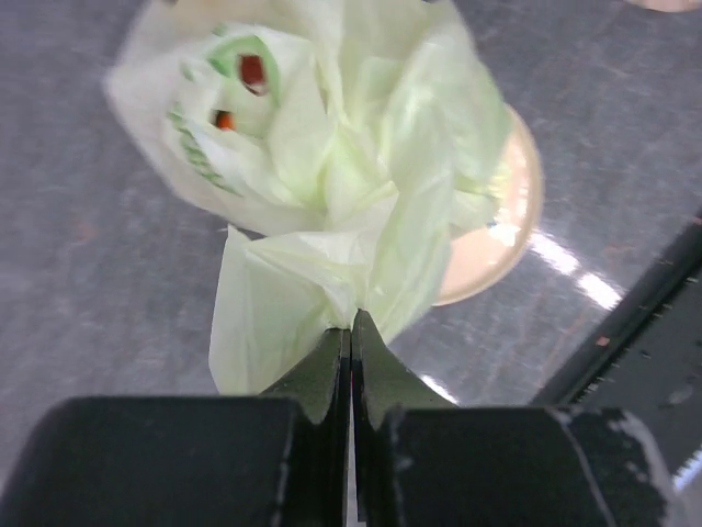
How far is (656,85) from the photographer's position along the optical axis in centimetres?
38.5

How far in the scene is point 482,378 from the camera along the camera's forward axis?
1.346ft

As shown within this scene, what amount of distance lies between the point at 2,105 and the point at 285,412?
20.64 inches

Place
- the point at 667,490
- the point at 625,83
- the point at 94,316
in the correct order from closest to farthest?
the point at 667,490, the point at 625,83, the point at 94,316

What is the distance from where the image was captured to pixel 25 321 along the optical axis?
1.384 ft

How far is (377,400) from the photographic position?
76 millimetres

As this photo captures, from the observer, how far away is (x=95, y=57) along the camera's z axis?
400mm

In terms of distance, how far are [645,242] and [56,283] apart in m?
0.565

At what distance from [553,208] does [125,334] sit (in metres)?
0.427

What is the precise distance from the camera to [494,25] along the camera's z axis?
1.267ft

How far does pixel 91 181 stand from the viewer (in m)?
0.409

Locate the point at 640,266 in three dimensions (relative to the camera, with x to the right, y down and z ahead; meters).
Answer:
(0.264, 0.001, 0.398)

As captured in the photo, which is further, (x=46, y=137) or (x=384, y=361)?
(x=46, y=137)

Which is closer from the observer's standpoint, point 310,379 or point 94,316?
point 310,379

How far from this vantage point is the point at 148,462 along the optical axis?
0.031m

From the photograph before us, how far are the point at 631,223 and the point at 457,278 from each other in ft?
0.557

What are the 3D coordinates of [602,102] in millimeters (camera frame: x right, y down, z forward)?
(224, -148, 388)

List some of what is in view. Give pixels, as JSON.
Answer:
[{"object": "film", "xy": [329, 198]}]
